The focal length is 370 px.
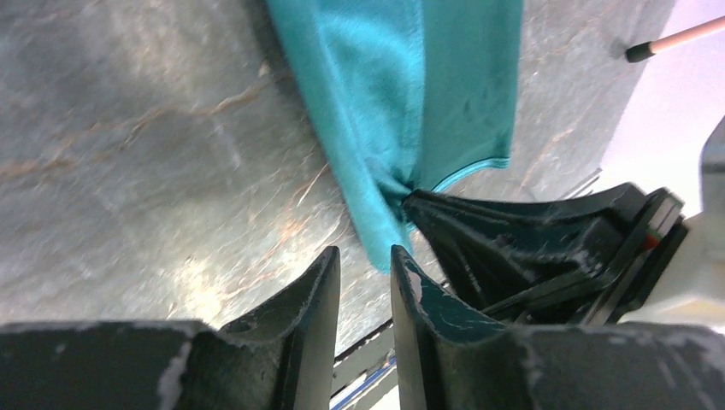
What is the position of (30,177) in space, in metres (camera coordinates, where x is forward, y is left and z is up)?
(0.102, 0.094, 0.008)

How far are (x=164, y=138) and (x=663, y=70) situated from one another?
0.70m

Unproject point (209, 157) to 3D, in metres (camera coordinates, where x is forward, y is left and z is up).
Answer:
(0.136, 0.059, 0.018)

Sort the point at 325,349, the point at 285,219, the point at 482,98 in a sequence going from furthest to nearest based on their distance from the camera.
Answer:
the point at 482,98 → the point at 285,219 → the point at 325,349

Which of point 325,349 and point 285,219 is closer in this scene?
point 325,349

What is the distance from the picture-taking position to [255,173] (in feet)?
0.50

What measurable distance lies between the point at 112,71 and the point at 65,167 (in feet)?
0.10

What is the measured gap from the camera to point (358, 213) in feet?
0.66

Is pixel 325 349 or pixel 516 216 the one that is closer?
pixel 325 349

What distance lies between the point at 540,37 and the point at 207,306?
287 mm

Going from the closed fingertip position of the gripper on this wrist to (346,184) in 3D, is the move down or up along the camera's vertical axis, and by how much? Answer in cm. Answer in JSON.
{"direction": "up", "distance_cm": 2.9}

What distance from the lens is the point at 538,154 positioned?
0.39 metres

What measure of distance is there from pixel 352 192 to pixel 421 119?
0.191 feet

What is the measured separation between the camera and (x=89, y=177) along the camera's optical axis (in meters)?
0.11

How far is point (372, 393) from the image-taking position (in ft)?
1.17

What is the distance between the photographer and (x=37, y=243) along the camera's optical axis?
0.11 meters

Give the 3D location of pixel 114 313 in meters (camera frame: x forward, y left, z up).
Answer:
(0.138, 0.096, -0.041)

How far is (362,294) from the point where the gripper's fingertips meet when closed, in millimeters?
121

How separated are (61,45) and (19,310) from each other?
83 millimetres

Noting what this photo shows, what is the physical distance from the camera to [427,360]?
0.06 m

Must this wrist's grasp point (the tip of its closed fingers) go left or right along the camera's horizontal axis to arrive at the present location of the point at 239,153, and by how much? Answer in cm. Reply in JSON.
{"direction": "left", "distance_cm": 4.8}

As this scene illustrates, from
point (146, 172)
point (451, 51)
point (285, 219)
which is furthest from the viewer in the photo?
point (451, 51)

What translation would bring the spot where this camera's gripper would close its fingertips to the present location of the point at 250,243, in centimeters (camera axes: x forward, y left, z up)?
(2.0, 5.2, 0.2)

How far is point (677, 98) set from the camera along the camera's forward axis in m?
0.56

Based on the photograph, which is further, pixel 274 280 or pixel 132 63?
pixel 274 280

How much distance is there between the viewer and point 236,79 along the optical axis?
0.13 m
